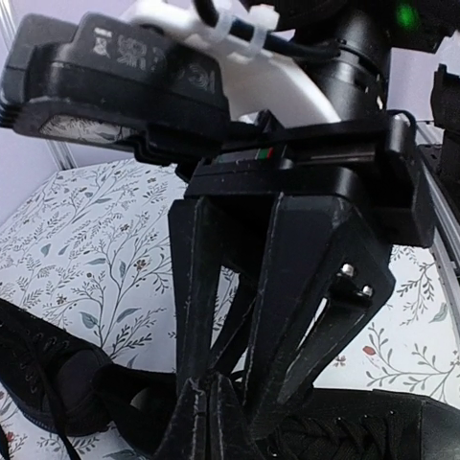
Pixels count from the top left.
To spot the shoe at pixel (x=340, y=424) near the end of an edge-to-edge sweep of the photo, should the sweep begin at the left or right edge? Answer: left
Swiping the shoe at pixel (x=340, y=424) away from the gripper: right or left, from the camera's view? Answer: right
